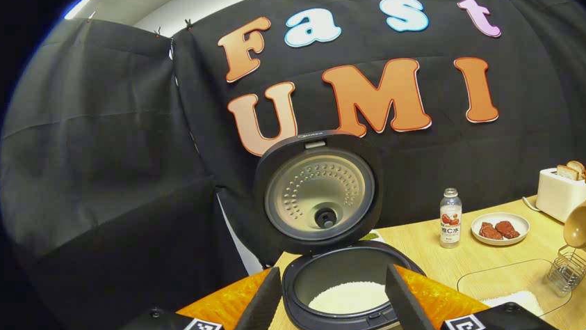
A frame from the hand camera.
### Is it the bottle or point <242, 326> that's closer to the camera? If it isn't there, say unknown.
It's point <242, 326>.

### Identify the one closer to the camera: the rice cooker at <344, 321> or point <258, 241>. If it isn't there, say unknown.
Going with the rice cooker at <344, 321>.

